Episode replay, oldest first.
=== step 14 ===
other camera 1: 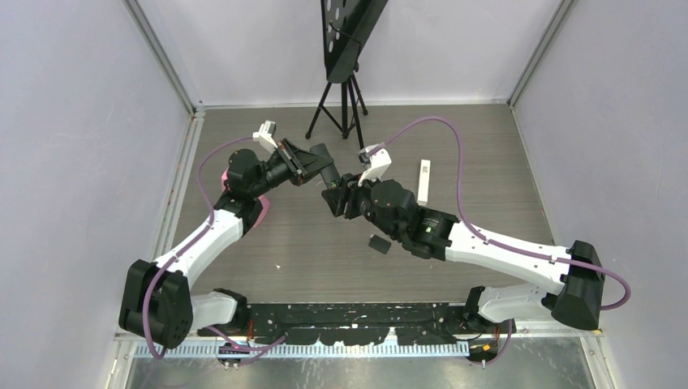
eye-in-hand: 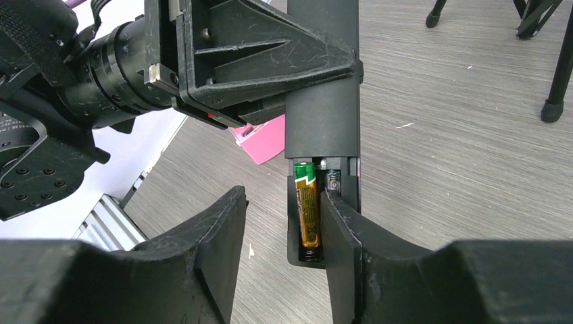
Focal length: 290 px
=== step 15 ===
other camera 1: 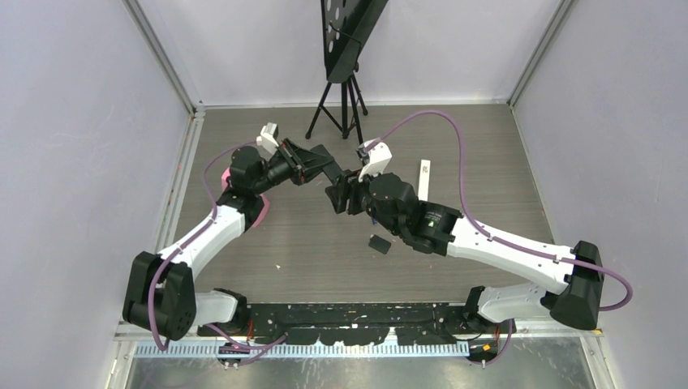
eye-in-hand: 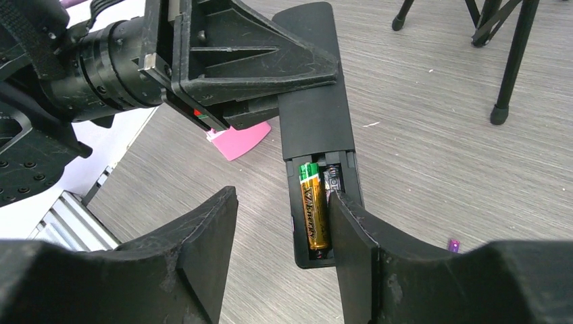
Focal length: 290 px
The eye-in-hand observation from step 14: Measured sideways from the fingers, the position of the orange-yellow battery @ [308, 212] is 0.5 inches right.
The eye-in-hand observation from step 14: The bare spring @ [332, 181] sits 1.1 inches from the gripper's fingertips.
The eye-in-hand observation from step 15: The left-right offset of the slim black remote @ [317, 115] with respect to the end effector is 0.7 inches right.
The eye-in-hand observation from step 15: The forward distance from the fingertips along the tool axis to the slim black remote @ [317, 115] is 1.4 inches.
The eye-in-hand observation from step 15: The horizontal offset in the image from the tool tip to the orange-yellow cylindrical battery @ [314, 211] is 0.6 inches right.
